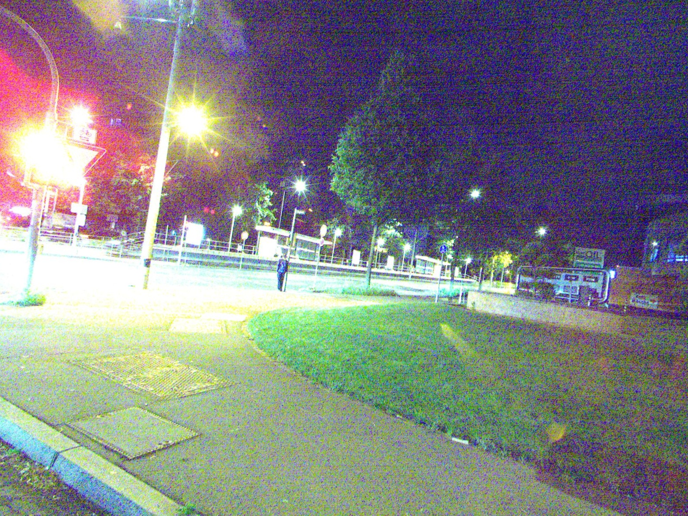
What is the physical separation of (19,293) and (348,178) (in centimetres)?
1726

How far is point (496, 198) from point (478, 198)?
752 cm

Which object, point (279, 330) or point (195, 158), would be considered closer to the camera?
point (279, 330)

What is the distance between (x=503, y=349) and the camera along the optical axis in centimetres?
595

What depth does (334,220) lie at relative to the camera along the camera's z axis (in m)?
71.5

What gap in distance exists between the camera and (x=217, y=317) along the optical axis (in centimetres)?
923

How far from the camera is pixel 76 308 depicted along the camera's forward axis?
352 inches

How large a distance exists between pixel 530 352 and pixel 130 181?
158ft

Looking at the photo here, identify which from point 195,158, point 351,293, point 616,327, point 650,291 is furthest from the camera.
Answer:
point 195,158

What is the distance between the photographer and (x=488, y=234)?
1385 inches

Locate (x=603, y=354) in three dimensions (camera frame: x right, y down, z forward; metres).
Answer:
(3.64, 1.31, 5.79)

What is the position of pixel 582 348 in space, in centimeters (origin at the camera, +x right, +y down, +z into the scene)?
(343, 125, 593)

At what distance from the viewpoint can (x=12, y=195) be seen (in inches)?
1858

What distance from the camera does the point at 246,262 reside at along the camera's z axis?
43.8m

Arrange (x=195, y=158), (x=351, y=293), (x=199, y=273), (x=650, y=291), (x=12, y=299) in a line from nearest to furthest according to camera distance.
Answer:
1. (x=12, y=299)
2. (x=351, y=293)
3. (x=199, y=273)
4. (x=650, y=291)
5. (x=195, y=158)

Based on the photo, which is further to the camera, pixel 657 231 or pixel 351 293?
pixel 657 231

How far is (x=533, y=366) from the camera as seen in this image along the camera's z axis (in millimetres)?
5406

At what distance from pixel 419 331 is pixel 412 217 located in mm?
19183

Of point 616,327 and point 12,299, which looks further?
point 12,299

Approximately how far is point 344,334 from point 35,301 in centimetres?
633

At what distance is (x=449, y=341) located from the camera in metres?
6.33

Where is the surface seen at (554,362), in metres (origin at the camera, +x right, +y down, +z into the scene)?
(2.81, 1.33, 5.52)

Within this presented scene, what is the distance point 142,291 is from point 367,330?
8986mm
